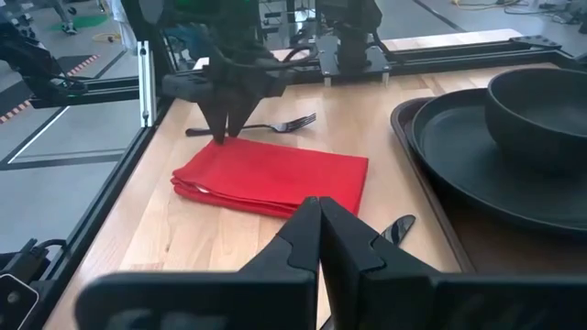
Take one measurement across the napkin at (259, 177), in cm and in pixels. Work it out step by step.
Physical size: about 22.3 cm
Edge pixels: (184, 166), (360, 193)
Size in the image = sqrt((360 - 184)^2 + (193 - 166)^2) = 178 px
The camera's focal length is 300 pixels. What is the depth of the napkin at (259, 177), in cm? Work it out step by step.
Distance from the camera = focal length * physical size / size in the image = 300 * 22.3 / 178 = 37.6 cm
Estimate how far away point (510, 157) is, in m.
0.33
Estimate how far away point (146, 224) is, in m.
0.34
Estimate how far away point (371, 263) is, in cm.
6.2
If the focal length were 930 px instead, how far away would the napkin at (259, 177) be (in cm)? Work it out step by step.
Distance from the camera = focal length * physical size / size in the image = 930 * 22.3 / 178 = 116.5 cm
